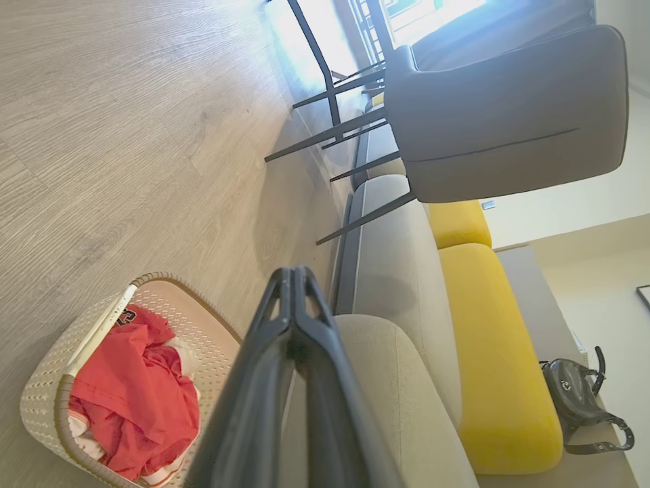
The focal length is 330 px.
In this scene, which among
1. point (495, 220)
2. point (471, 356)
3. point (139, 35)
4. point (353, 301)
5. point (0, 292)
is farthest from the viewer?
point (495, 220)

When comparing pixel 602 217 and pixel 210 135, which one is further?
pixel 602 217

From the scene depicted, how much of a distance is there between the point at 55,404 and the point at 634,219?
114.74 inches

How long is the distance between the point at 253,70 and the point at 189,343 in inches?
40.09

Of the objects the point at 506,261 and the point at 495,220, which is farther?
the point at 495,220

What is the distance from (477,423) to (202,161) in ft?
4.468

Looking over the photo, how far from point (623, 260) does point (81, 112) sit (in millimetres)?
2961

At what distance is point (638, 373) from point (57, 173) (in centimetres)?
252.2

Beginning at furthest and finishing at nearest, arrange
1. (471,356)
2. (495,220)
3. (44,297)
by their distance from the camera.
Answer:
(495,220)
(471,356)
(44,297)

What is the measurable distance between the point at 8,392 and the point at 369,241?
121.5 centimetres

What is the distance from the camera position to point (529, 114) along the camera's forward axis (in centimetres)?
83.3

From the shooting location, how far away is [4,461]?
1.102 feet

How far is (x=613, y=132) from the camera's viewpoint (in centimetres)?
79.6

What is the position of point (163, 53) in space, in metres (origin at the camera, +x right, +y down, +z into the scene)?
(-0.393, -0.464, 0.754)

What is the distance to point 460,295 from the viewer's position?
1.836m

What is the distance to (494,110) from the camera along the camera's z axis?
85.8 cm

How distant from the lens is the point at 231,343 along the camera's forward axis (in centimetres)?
53.0

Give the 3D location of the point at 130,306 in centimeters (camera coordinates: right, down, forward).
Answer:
(-29.2, 9.4, 47.7)

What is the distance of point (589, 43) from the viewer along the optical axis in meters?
0.719

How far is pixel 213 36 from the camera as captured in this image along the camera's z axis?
97.7 cm

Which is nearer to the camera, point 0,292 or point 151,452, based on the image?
point 0,292

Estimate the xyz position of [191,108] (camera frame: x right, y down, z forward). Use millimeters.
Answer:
(-341, -348, 806)

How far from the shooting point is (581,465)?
4.224 feet
